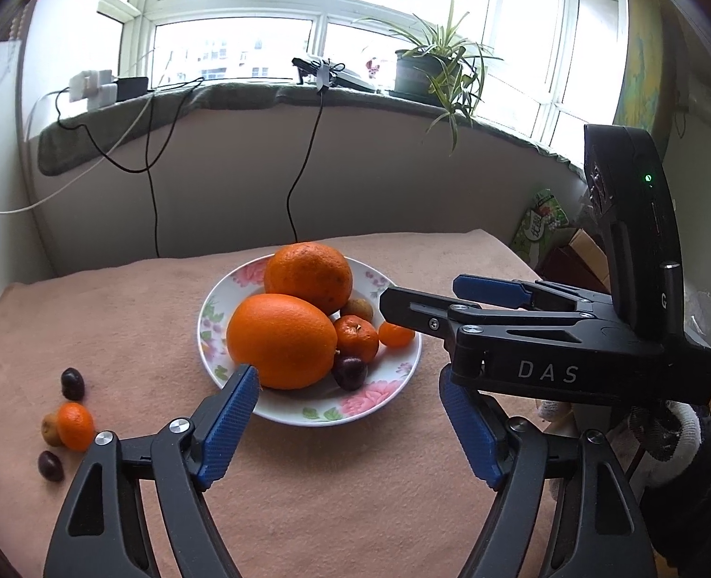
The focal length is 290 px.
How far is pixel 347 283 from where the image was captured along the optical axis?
0.228 meters

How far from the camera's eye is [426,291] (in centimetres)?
32.4

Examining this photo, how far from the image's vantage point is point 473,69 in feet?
1.305

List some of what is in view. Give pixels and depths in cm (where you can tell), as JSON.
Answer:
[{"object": "brown fruit", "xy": [50, 429]}, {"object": "windowsill", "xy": [262, 93], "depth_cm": 33.2}, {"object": "small tangerine", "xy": [76, 426]}]

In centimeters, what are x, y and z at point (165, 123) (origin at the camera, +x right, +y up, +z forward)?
(-26.8, 23.6, 29.1)

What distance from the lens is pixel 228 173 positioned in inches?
15.10

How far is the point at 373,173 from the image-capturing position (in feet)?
1.603

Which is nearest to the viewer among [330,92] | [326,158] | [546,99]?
[330,92]

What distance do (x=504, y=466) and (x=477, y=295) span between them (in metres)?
0.148

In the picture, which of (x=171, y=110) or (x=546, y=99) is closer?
(x=171, y=110)

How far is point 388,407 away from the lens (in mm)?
205

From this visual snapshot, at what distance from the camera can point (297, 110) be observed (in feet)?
1.208

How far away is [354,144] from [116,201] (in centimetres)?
40.5

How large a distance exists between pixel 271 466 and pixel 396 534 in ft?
0.302

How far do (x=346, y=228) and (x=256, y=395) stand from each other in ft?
1.509

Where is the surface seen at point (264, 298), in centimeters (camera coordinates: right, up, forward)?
(-6.0, -0.6, 18.2)

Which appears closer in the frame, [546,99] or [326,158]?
[326,158]

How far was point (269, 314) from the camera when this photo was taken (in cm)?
17.2
